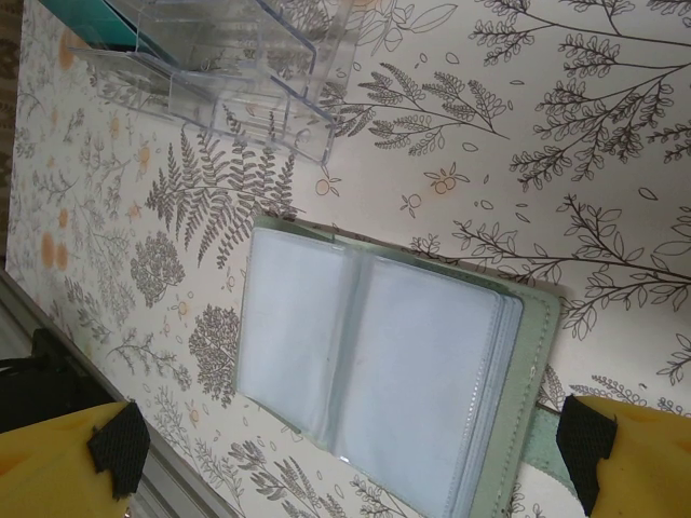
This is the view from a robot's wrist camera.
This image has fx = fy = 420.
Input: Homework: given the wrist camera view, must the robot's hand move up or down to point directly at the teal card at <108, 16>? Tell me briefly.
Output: Up, in the image.
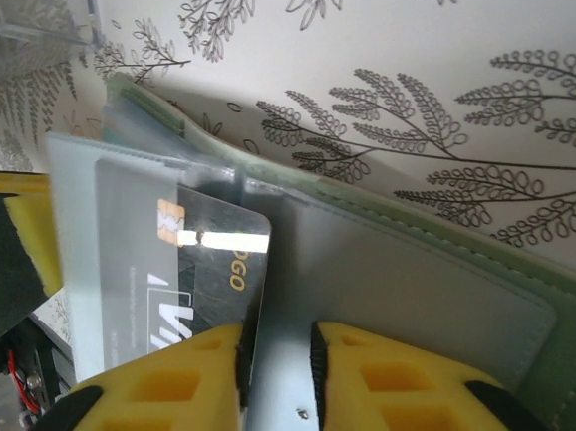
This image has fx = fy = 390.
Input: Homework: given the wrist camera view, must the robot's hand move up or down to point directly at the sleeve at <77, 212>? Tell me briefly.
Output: Up, in the image.
